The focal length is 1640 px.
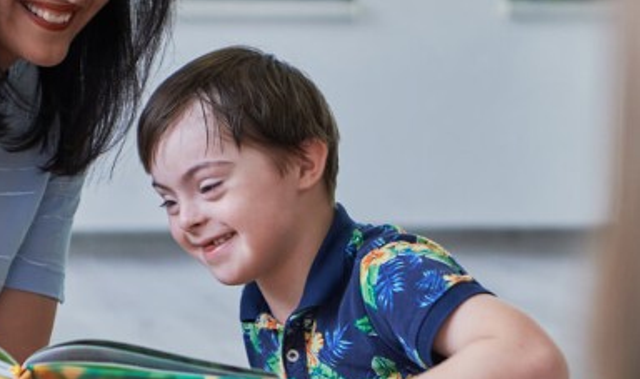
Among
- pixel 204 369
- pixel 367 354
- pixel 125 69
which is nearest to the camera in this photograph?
pixel 204 369

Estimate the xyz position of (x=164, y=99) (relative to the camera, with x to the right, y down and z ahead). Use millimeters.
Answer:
(-182, -105, 1909)

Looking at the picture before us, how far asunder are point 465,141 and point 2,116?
3.34 meters

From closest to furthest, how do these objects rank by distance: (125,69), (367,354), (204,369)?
1. (204,369)
2. (367,354)
3. (125,69)

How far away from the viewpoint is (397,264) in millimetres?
1729

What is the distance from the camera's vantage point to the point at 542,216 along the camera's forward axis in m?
5.37

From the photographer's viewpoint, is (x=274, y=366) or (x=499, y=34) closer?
(x=274, y=366)

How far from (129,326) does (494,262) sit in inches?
54.6

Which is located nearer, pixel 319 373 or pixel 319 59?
pixel 319 373

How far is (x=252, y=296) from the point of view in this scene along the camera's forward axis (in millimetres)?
1930

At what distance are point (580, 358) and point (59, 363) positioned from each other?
772mm

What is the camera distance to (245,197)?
1.87 metres

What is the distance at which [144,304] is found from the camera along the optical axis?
434 cm

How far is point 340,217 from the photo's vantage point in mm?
1891

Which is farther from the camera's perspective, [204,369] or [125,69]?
[125,69]

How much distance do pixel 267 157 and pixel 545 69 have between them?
348 cm

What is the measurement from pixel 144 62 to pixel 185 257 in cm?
294

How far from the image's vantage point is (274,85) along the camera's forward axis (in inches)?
75.3

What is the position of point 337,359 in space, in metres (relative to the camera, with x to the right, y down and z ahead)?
(0.02, 0.19, 1.79)

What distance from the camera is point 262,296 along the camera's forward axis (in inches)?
75.5

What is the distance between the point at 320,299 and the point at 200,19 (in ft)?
11.0

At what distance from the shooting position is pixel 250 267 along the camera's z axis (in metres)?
1.87

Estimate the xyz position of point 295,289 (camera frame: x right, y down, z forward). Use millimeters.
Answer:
(-28, 114, 1879)
